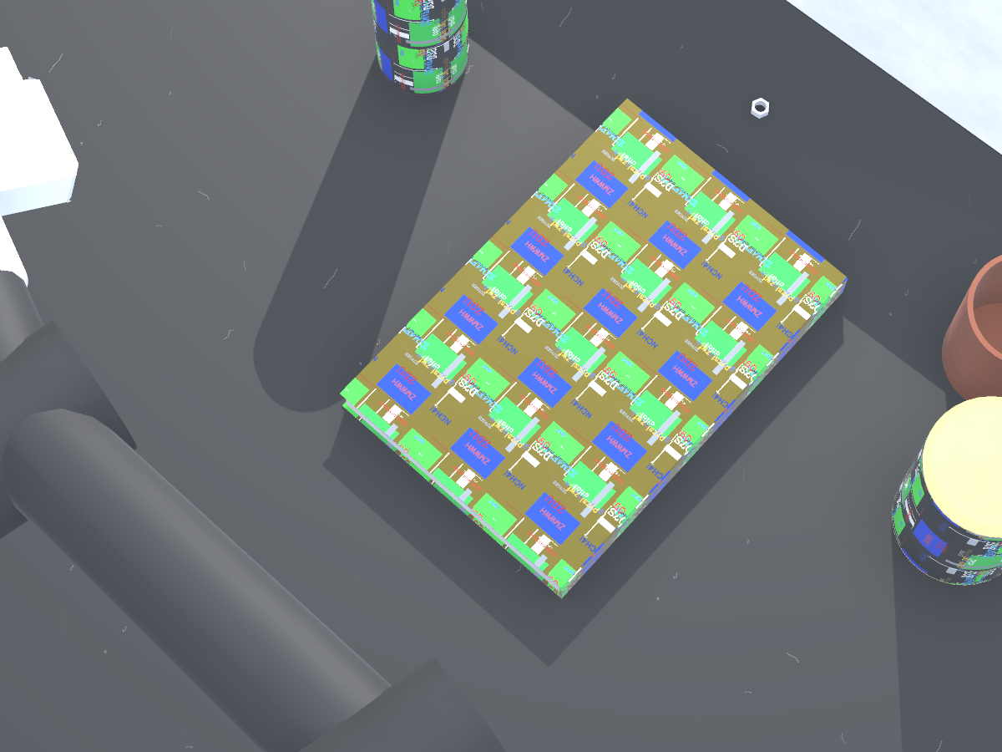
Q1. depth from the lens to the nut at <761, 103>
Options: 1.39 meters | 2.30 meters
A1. 1.39 meters

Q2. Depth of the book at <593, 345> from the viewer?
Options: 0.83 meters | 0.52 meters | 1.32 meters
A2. 1.32 meters

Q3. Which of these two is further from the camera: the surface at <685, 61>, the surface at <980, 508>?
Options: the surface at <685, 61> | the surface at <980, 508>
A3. the surface at <685, 61>

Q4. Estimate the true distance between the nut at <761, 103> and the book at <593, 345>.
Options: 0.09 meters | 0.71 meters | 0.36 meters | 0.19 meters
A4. 0.19 meters

